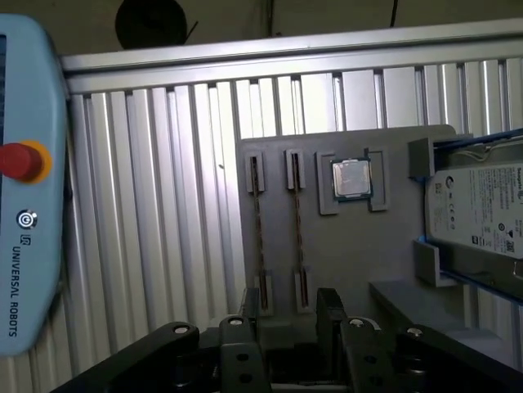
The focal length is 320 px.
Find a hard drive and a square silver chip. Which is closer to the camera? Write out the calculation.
Hard drive: at (477, 205), depth ≈ 22.8 cm
Square silver chip: at (351, 178), depth ≈ 29.0 cm
Depths: 22.8 < 29.0
Closer to the camera: hard drive
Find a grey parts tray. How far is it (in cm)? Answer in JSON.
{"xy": [351, 270], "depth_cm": 30.5}
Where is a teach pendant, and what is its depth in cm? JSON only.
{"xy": [29, 164], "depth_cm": 25.5}
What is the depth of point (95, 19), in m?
1.123
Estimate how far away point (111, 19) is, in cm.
112.1
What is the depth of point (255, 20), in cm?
111.5
